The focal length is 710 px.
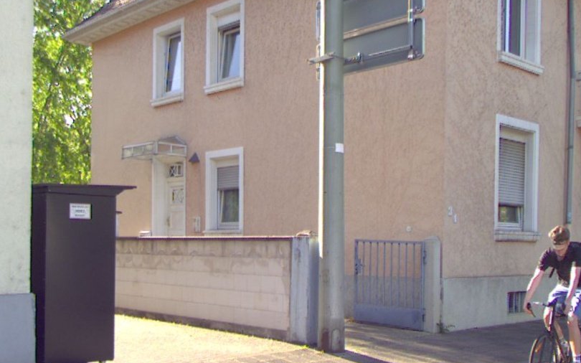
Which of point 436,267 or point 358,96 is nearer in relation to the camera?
point 436,267

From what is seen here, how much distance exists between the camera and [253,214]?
15.7 meters

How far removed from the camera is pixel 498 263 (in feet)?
45.0

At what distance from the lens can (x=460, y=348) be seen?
1054cm

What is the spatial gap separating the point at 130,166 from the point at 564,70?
10.7 meters

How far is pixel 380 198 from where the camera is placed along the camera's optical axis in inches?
530

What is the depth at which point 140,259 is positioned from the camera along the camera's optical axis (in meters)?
12.7

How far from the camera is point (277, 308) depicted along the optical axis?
10.3 m

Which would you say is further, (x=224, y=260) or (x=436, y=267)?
(x=436, y=267)

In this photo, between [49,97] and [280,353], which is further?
[49,97]

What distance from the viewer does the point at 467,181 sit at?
13.0 meters

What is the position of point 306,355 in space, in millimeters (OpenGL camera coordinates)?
(194, -2128, -8997)

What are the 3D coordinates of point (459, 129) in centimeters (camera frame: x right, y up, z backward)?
(289, 85, -1289)

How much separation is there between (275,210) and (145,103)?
222 inches

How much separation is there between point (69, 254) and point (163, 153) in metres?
11.1

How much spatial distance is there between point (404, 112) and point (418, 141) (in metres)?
0.59

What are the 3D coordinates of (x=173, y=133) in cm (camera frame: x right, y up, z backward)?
(-298, 117, -1785)

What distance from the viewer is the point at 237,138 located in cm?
1623

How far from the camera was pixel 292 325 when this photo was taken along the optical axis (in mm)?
10050

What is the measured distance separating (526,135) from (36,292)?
1087 centimetres

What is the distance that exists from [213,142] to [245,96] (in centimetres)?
139

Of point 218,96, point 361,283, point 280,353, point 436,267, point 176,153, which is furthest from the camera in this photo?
point 176,153

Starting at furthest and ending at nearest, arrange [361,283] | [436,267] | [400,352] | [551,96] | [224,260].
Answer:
[551,96]
[361,283]
[436,267]
[224,260]
[400,352]
